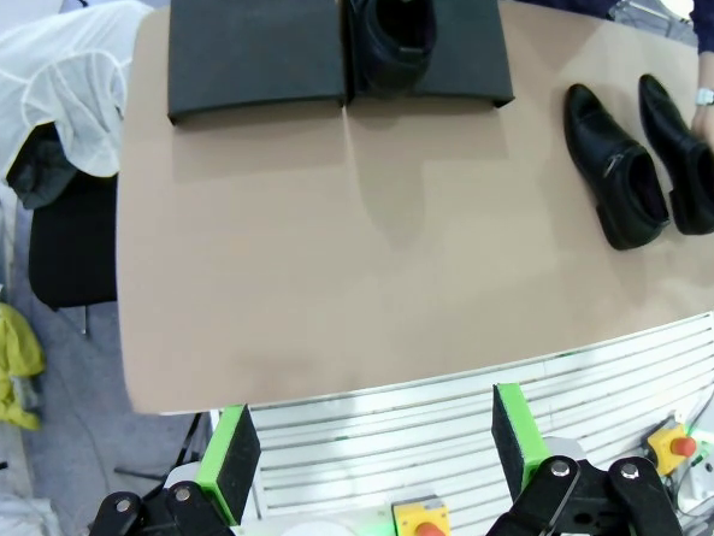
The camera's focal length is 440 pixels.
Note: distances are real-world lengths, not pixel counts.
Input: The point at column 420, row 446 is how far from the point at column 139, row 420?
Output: approximately 103.3 cm
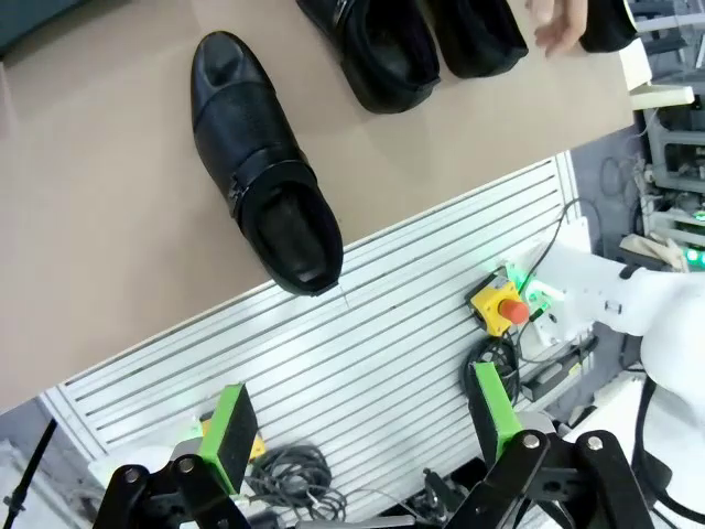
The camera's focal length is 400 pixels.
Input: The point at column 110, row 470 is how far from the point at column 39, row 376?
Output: approximately 27.3 cm
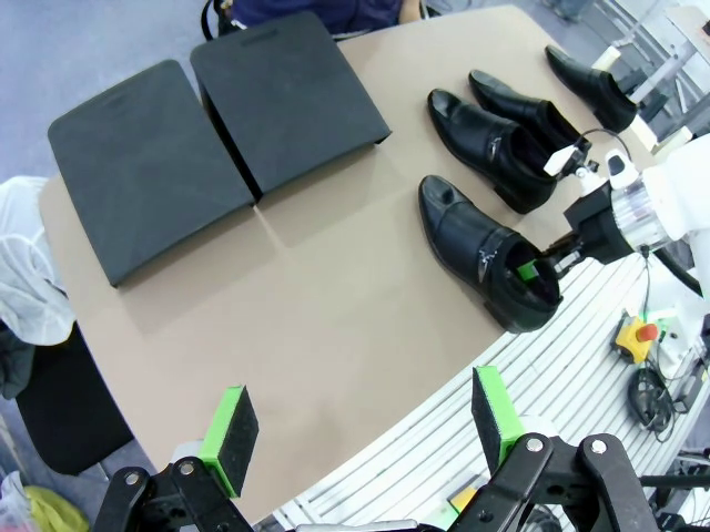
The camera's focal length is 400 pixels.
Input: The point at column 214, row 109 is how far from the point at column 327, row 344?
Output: approximately 35.4 cm
